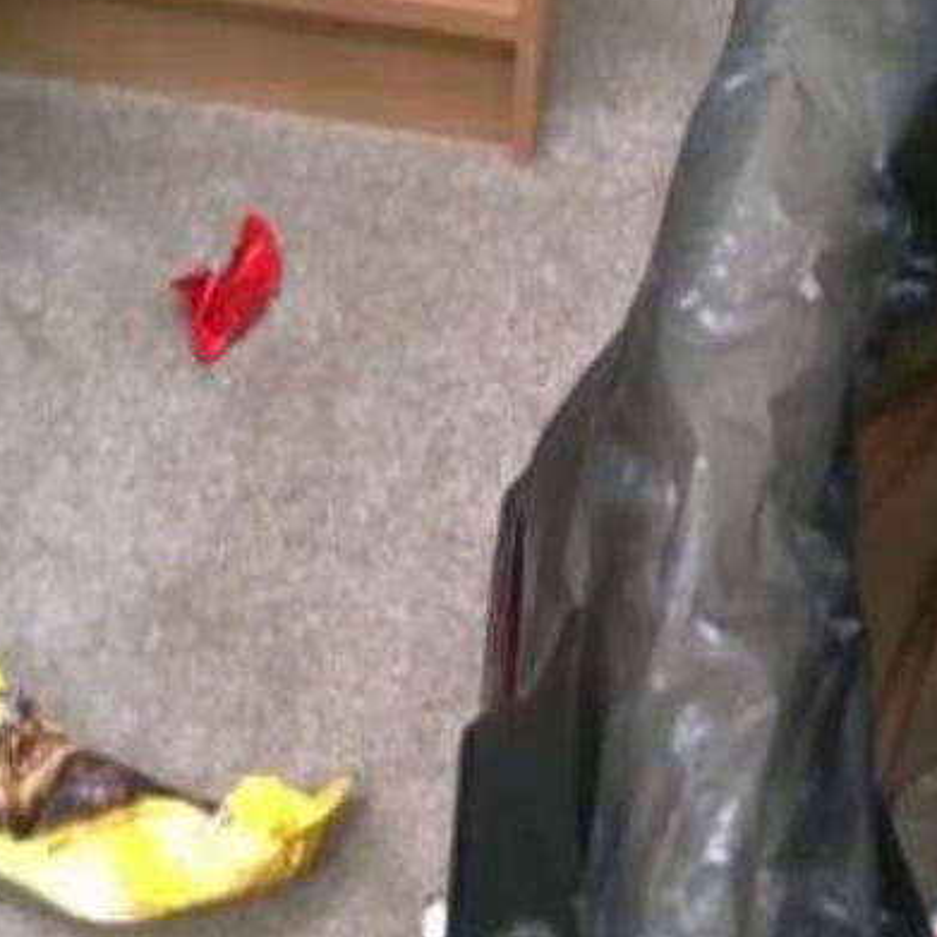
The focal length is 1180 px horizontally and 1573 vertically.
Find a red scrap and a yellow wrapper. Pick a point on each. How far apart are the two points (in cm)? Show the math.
Red scrap: at (224, 283), depth ~ 63.5 cm
Yellow wrapper: at (85, 801), depth ~ 42.0 cm
Gap across the image ~ 18.8 cm
Depth gap = 63.5 - 42.0 = 21.5 cm
Total distance = sqrt(gap across the image**2 + depth gap**2) = sqrt(18.8**2 + 21.5**2) = 28.6 cm
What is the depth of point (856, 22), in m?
0.111
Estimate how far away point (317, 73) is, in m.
0.728
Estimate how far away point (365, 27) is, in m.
0.712
